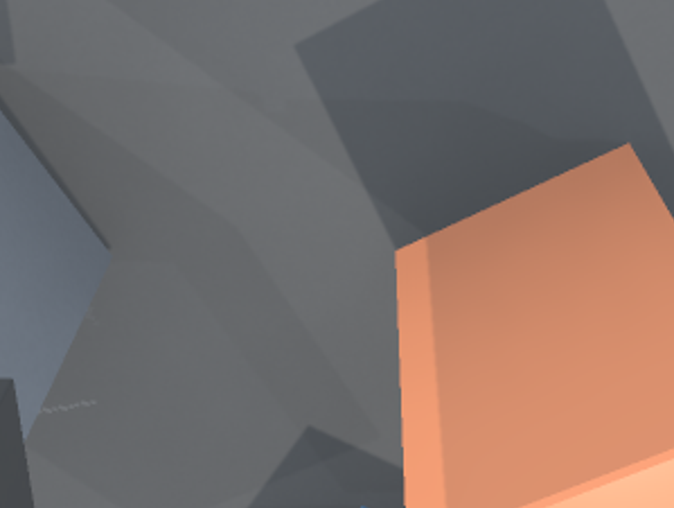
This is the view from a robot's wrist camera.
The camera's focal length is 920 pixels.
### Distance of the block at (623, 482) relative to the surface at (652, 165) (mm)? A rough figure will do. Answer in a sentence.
The straight-line distance between the surface at (652, 165) and the block at (623, 482) is 52 mm.

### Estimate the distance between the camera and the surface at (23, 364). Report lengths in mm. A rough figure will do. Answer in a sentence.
The surface at (23, 364) has a depth from the camera of 102 mm.

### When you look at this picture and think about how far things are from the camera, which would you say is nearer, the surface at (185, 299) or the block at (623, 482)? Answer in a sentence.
Checking the surface at (185, 299) against the block at (623, 482), the one with less depth is the block at (623, 482).

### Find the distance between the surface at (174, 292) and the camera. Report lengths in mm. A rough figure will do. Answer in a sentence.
From the look of it, the surface at (174, 292) is 131 mm from the camera.

